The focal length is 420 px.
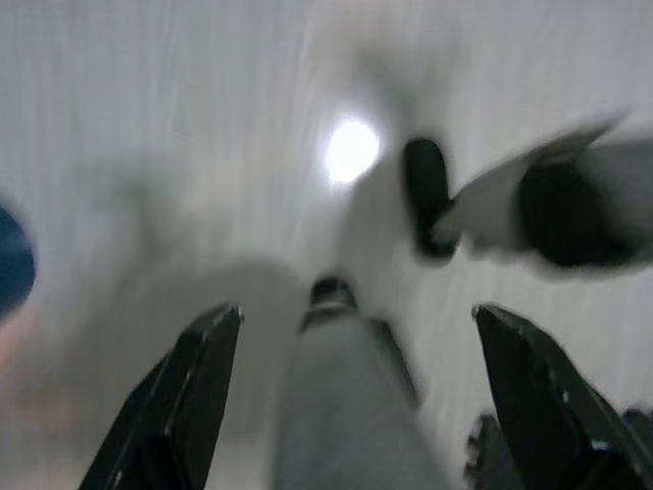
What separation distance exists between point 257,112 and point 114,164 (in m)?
0.197

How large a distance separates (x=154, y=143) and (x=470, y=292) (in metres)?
0.498

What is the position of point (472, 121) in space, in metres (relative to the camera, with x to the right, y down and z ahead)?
(0.201, -0.172, 0.595)

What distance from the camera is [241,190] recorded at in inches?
22.46

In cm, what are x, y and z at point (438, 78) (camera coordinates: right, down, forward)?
(14.7, -22.8, 57.7)

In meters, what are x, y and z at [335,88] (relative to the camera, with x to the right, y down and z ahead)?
(0.004, -0.207, 0.560)

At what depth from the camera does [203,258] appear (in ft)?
1.912

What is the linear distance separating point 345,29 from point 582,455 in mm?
575

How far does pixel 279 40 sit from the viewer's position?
541mm

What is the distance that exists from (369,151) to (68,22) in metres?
0.403

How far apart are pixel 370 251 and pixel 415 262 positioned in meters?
0.070

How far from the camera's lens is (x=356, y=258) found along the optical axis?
612mm

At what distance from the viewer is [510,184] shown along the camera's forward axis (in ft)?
1.023

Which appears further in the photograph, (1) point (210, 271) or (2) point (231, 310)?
(1) point (210, 271)

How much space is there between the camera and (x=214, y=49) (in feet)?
1.741

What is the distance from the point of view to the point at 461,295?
0.638 metres

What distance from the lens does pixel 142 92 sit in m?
0.526

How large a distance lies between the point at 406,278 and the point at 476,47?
34.0cm

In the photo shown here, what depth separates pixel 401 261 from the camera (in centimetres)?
62.1

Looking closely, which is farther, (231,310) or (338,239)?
(338,239)

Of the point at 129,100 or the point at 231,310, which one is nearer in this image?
the point at 231,310
